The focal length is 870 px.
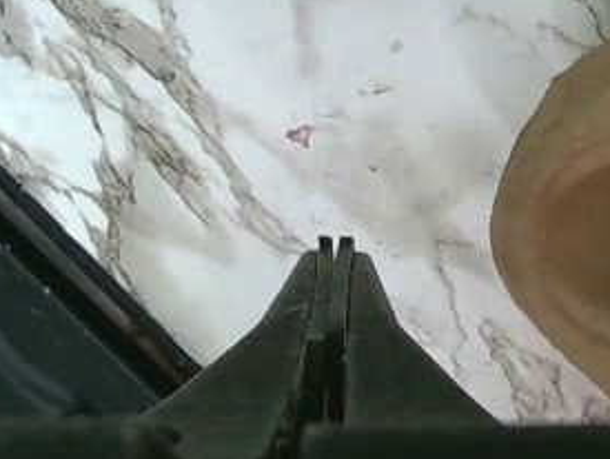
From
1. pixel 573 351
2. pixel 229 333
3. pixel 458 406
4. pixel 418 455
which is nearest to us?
pixel 418 455

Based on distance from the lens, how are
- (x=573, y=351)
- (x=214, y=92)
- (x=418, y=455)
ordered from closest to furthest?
1. (x=418, y=455)
2. (x=573, y=351)
3. (x=214, y=92)

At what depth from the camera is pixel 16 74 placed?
27.8cm

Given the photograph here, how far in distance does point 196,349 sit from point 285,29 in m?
0.143

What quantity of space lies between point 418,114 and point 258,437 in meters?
0.165

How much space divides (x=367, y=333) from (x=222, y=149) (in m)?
0.166

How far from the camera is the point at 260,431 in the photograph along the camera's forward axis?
77 millimetres

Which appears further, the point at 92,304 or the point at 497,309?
the point at 92,304

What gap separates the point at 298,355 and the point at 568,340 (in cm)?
9.1

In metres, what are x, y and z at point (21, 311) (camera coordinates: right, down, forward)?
(-0.112, 0.032, 0.360)

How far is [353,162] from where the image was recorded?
0.247 m

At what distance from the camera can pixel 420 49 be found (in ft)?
0.712

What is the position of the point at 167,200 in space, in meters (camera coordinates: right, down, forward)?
(-0.044, -0.010, 0.287)

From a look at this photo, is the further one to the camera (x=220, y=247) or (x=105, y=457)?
(x=220, y=247)

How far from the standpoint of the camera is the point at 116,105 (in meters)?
0.270

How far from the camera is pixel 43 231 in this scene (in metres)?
0.327

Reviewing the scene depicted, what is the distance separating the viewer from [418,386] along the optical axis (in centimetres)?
8.8

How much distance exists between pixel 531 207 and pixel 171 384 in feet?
0.745

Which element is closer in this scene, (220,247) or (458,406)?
(458,406)

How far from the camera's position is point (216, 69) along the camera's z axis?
0.246 m

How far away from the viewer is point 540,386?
0.274 meters

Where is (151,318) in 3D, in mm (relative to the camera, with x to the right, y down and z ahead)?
(-55, 32, 329)

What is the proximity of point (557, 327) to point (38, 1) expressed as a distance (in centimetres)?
17.6
